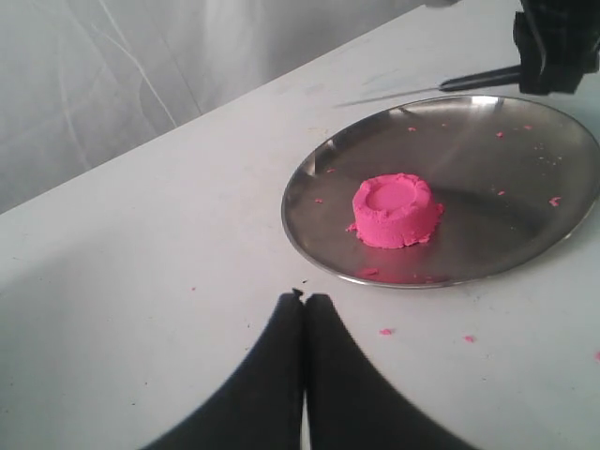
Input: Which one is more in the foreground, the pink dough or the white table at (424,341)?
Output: the white table
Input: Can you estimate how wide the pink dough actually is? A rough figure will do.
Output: 7 centimeters
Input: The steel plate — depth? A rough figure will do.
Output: 41 centimeters
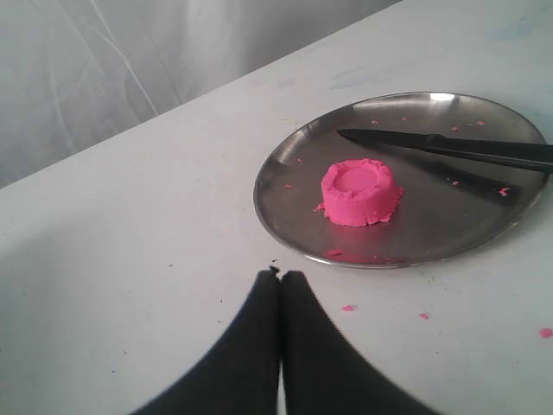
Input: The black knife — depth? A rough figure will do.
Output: 37 centimeters
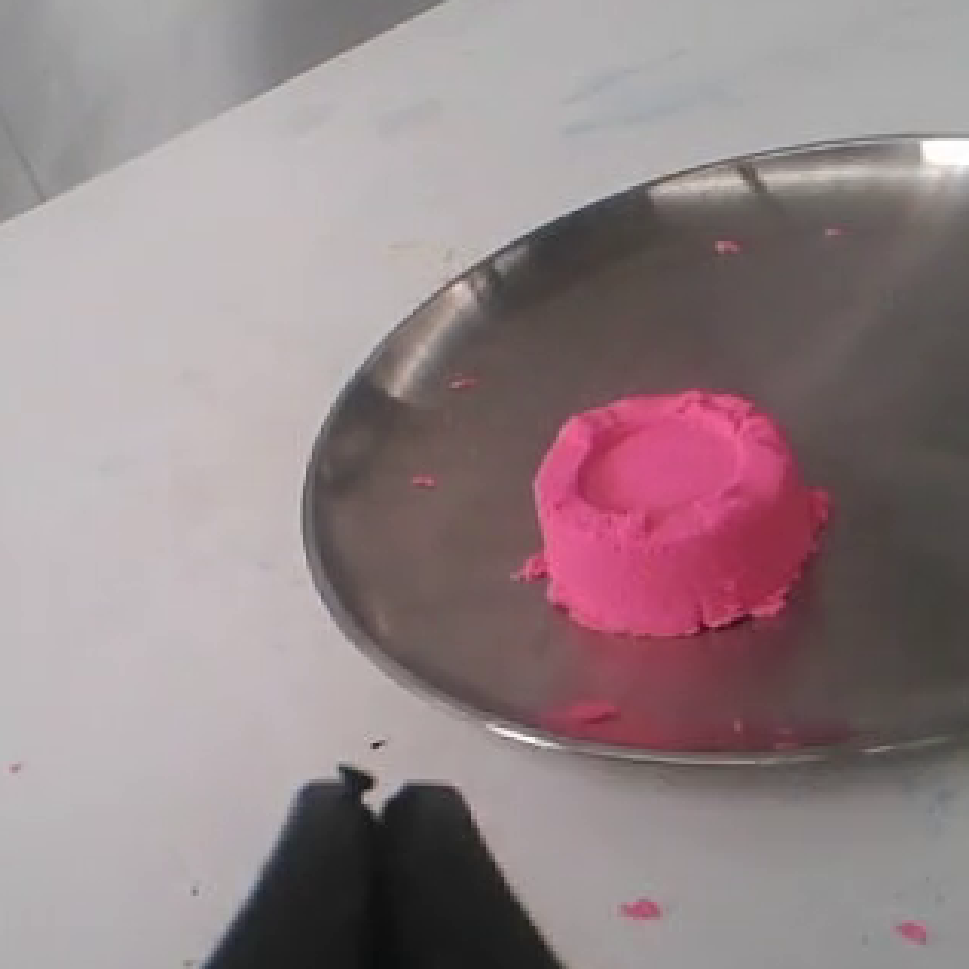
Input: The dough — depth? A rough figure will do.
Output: 35 centimeters
